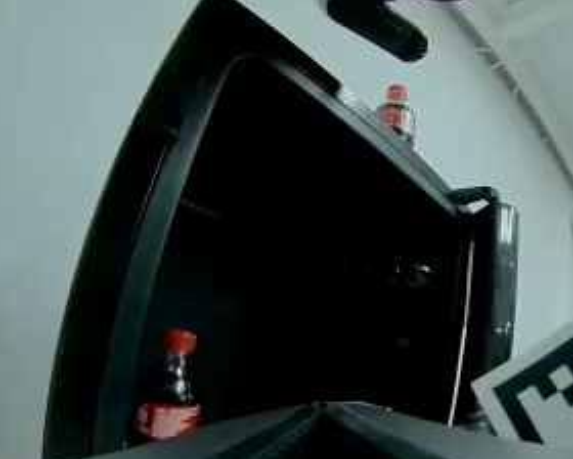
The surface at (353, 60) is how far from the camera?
Roughly 110.8 cm.
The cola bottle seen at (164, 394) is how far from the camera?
Roughly 24.3 cm.
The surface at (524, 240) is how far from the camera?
Roughly 177.9 cm.
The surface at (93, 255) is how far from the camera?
Roughly 12.6 cm.
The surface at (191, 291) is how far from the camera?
Roughly 45.8 cm.
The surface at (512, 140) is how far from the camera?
Roughly 183.9 cm.
